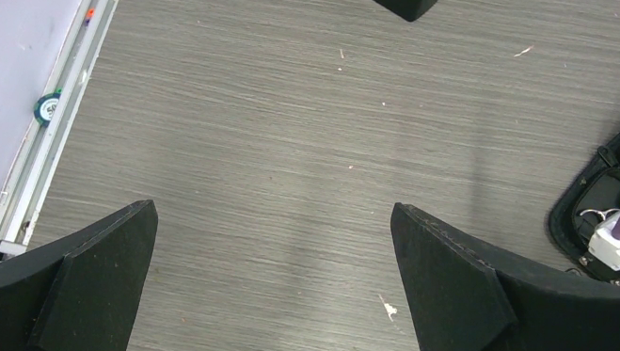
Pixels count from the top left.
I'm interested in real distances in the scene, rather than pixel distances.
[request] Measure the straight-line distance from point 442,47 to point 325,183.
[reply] Roughly 18.9cm in a straight line.
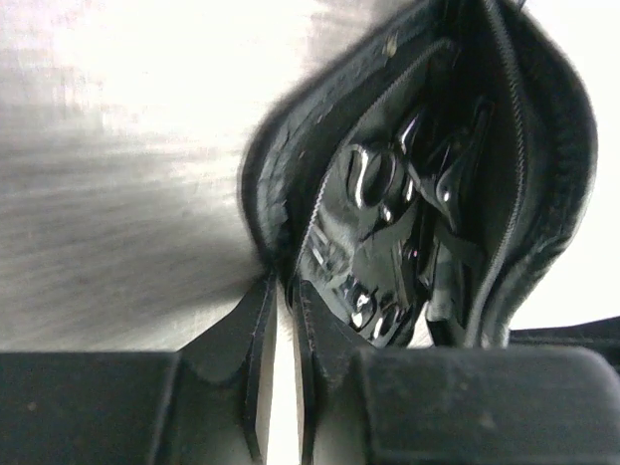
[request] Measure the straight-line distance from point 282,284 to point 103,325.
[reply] Roughly 6.1cm in a straight line.
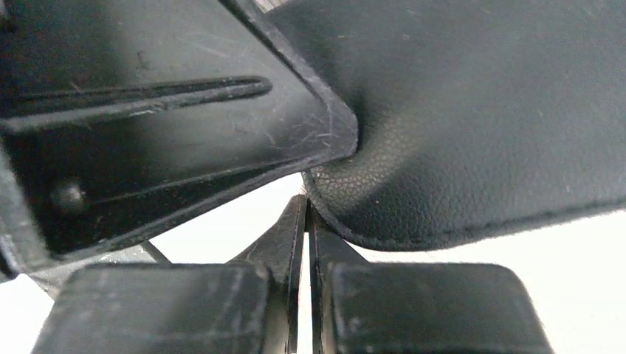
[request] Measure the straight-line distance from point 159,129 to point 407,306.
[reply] Roughly 5.7cm in a straight line.
